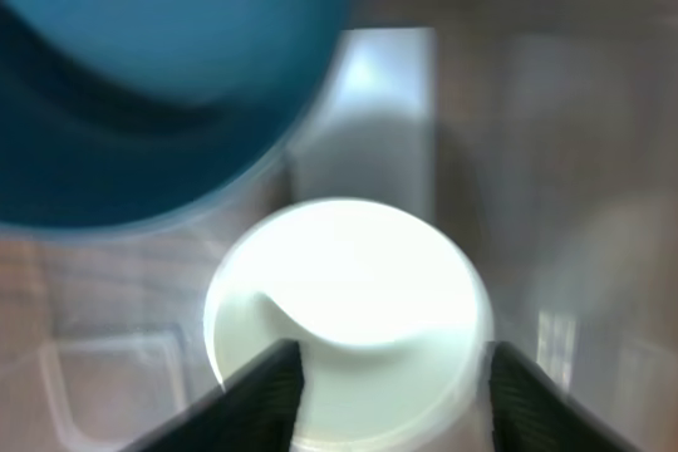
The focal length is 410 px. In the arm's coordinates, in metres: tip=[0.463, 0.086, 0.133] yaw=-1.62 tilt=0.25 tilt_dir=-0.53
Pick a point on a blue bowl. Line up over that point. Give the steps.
Blue bowl: pixel (111, 156)
Where the gripper would land: (361, 233)
Gap right in the image ≈ -0.103 m
Gap up in the image ≈ 0.047 m
Image right, in the arm's axes = (cos(yaw), sin(yaw)) = (cos(-1.62), sin(-1.62)) = (-0.049, -0.999)
Image up, in the arm's axes = (-sin(yaw), cos(yaw)) = (0.999, -0.049)
Move = gap right × image right + gap up × image up = -0.103 × (-0.049, -0.999) + 0.047 × (0.999, -0.049) = (0.052, 0.101) m
Goal = tip + move = (0.463, 0.086) + (0.052, 0.101) = (0.515, 0.187) m
Length of the move = √(0.052² + 0.101²) = 0.114 m
Lined up before moving (within 0.02 m)? 0.114 ≥ 0.02, so no
